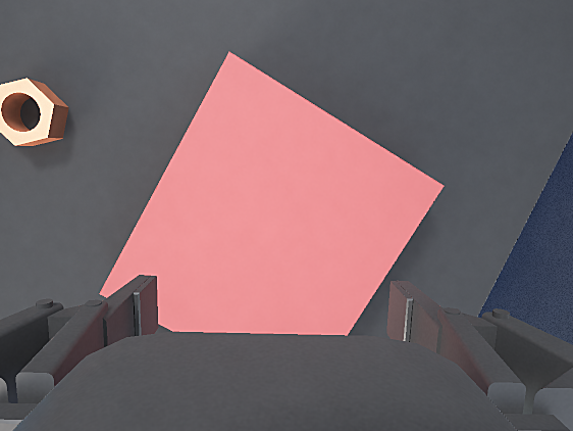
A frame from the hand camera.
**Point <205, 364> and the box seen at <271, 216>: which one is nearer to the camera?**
point <205, 364>

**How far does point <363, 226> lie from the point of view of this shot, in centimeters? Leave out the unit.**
25.1

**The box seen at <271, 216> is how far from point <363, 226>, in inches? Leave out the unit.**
2.4

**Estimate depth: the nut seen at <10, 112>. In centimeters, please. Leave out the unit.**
25.4

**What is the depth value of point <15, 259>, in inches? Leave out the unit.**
11.1

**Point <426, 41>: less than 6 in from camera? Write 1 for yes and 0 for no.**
0

